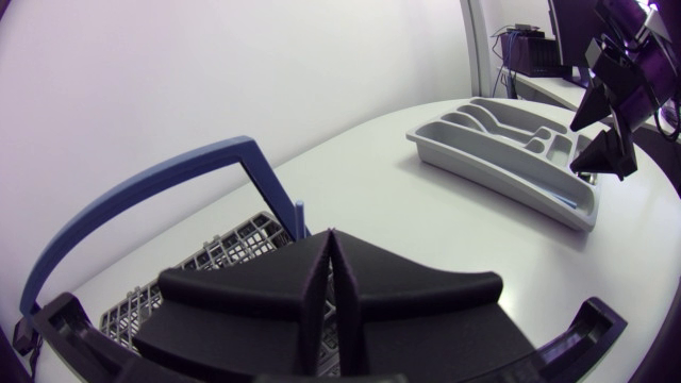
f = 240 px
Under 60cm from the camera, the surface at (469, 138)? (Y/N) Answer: Y
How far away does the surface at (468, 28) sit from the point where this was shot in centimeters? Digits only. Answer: 57.5
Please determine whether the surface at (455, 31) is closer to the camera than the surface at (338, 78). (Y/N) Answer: N
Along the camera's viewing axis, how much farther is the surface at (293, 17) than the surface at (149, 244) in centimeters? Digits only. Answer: 7.9
